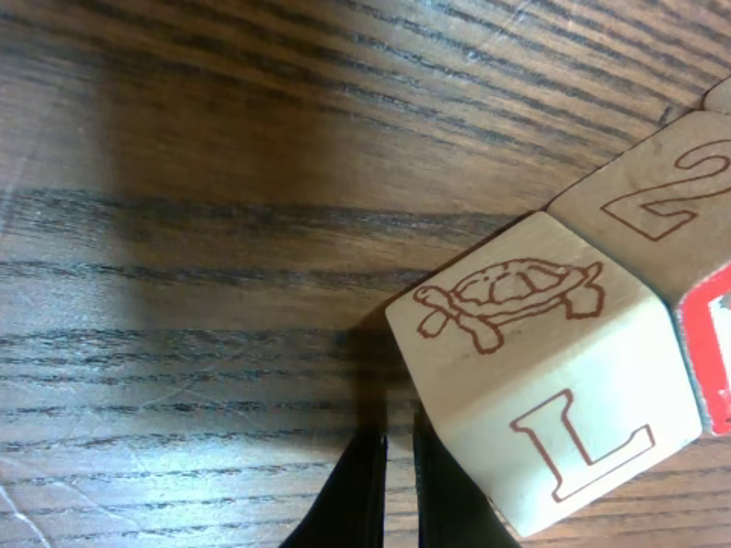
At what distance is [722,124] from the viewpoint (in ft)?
0.234

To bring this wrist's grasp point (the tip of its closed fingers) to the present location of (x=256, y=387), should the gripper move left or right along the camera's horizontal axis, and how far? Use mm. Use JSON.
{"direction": "left", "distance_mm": 23}

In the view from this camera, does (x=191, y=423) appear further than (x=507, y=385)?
Yes

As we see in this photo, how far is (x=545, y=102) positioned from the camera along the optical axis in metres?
0.071

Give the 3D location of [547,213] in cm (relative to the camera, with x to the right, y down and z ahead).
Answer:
(2.9, -1.0, 7.8)

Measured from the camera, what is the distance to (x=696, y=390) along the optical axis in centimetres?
6.2

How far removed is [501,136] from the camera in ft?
0.237

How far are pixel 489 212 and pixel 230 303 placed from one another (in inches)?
1.68

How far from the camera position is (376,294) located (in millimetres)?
81

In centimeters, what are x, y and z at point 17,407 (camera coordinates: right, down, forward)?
(-5.4, 2.1, 7.9)

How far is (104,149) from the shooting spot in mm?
65

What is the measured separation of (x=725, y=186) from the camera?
6.3 cm

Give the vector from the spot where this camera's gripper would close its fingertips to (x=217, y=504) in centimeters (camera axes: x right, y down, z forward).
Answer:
(-3.3, 1.0, 0.1)

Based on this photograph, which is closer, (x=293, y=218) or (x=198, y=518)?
(x=293, y=218)

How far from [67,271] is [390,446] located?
0.063 metres

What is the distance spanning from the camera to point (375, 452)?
79 millimetres

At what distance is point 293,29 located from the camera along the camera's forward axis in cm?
6.2

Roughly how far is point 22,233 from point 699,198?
0.091 metres

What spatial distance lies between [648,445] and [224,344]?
64mm

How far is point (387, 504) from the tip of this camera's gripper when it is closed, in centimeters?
1.8

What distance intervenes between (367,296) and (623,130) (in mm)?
48

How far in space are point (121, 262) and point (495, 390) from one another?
5.4 centimetres

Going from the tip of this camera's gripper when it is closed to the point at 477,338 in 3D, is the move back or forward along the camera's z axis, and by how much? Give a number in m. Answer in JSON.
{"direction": "back", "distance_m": 0.028}

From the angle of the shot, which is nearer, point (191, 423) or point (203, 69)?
point (203, 69)

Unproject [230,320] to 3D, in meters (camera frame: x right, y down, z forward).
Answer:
(-0.021, 0.007, 0.079)
